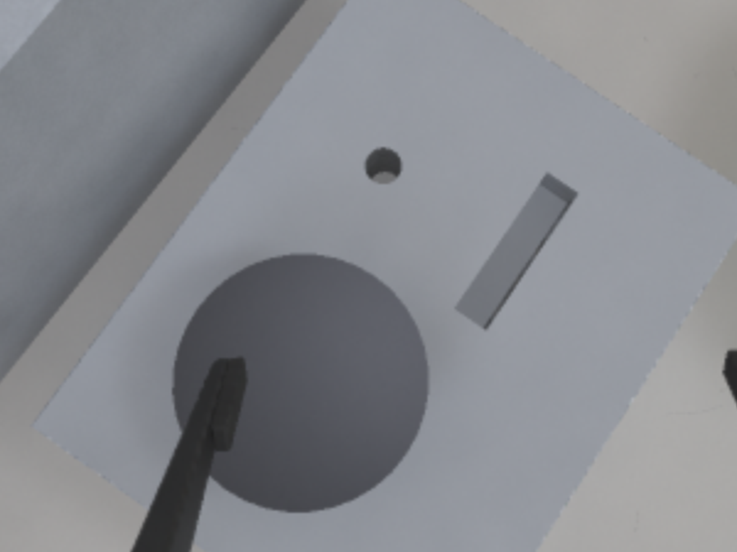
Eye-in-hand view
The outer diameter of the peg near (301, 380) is 0.049 meters.
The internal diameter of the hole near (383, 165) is 0.008 meters.
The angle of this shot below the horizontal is 85°.
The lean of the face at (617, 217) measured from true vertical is 90°.
